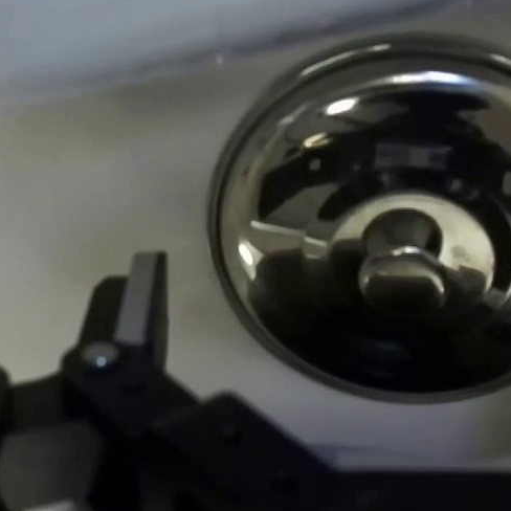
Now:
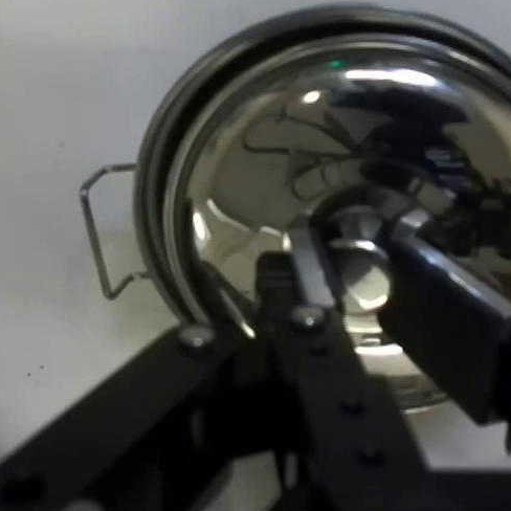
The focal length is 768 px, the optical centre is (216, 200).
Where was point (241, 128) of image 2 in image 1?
moved
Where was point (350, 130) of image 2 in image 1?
moved
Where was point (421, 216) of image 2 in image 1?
moved
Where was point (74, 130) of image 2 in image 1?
out of view
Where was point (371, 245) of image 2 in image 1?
moved
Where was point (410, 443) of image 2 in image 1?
on the gripper
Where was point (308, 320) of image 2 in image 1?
on the gripper
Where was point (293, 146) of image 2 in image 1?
moved
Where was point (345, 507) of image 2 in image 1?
on the gripper
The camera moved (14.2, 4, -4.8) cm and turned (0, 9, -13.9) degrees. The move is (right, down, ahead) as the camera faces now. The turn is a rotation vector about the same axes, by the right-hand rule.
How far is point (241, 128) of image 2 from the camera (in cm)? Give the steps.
Match in image 1: it moved, so can't triangulate
Depth by eye: about 17.0 cm
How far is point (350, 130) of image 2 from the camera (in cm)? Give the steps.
Match in image 1: it moved, so can't triangulate
Depth by eye: about 16.4 cm
